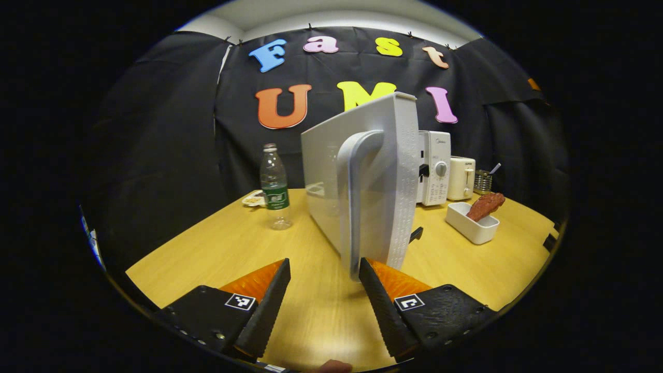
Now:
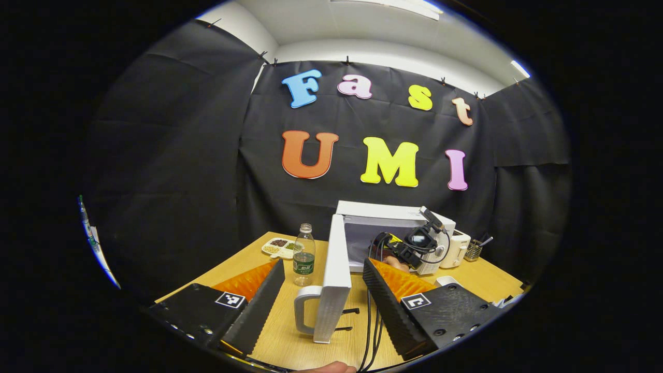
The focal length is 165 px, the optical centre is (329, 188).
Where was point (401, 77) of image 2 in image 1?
[366, 33]
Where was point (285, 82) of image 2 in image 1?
[251, 54]
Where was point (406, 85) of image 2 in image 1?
[372, 38]
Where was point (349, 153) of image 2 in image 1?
[325, 98]
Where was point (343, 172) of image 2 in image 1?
[321, 115]
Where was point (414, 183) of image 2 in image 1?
hidden
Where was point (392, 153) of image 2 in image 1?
[369, 93]
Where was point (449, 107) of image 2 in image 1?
[420, 53]
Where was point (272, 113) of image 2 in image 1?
[243, 81]
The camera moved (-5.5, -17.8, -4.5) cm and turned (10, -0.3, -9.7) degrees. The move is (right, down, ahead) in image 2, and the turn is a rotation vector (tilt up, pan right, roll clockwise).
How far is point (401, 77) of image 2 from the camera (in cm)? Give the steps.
Same point in image 1: (366, 33)
Lens distortion: too large to triangulate
Depth ≈ 88.1 cm
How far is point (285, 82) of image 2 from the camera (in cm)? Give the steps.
Same point in image 1: (251, 54)
Lens distortion: too large to triangulate
Depth ≈ 88.4 cm
